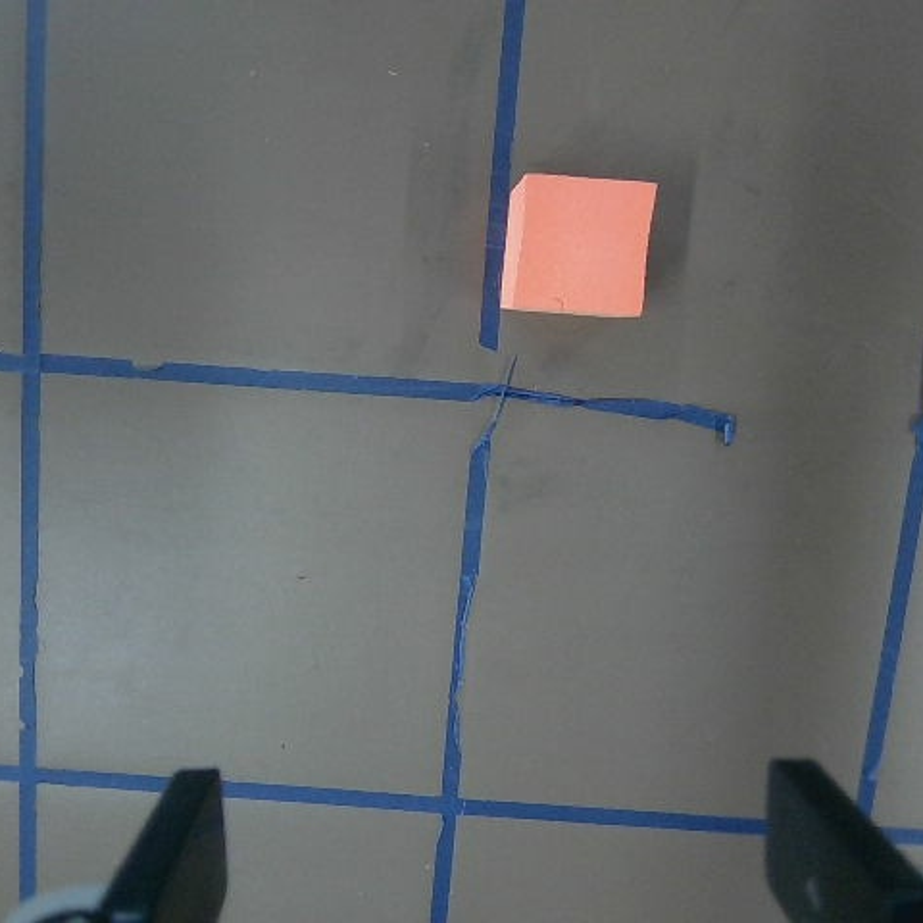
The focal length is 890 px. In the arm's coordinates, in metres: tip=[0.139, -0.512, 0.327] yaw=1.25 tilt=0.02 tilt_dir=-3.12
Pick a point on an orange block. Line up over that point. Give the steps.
Orange block: pixel (579, 229)
Where the gripper would land: (454, 518)
Error right in the picture ≈ 0.058 m
Error up in the picture ≈ 0.143 m
Picture right, in the arm's axes = (cos(yaw), sin(yaw)) = (cos(1.25), sin(1.25)) = (0.315, 0.949)
Picture up, in the arm's axes = (-sin(yaw), cos(yaw)) = (-0.949, 0.315)
Move = error right × picture right + error up × picture up = 0.058 × (0.315, 0.949) + 0.143 × (-0.949, 0.315) = (-0.117, 0.100) m
New position = tip + move = (0.139, -0.512) + (-0.117, 0.100) = (0.022, -0.412) m
Distance to move = √((-0.117)² + 0.100²) = 0.154 m
Lined up before the move (within 0.02 m)? 0.154 ≥ 0.02, so no
